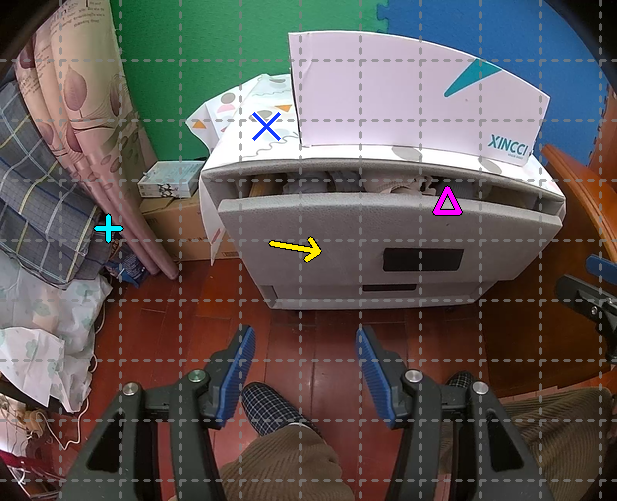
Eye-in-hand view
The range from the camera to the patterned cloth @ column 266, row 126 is 25 cm.
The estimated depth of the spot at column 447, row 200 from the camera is 20 cm.
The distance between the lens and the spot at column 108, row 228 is 50 cm.
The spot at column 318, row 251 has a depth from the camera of 26 cm.
